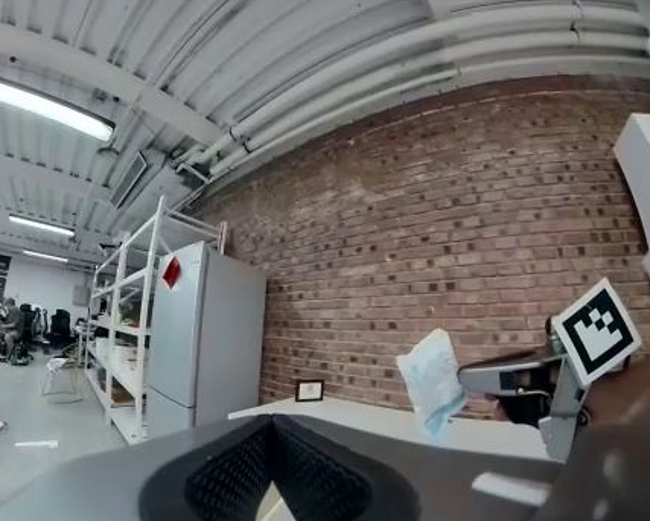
the surface at (119, 311) camera range	69 in.
the surface at (344, 386) z distance from camera	44 in.
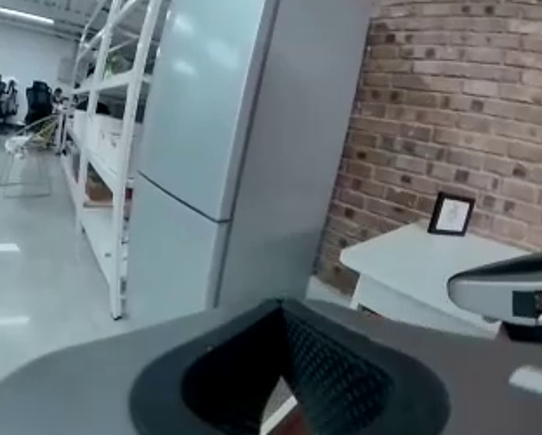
the surface at (238, 195) camera range	24 in.
the surface at (360, 119) z distance from camera	37 in.
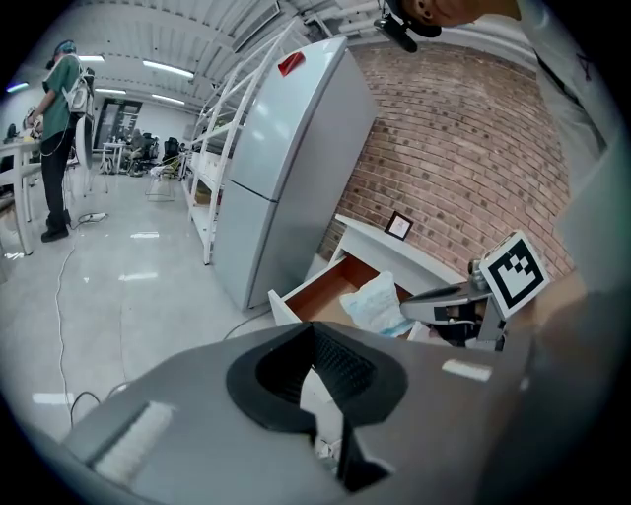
the surface at (332, 238) camera range	43 in.
the surface at (218, 290) z distance from camera	35 in.
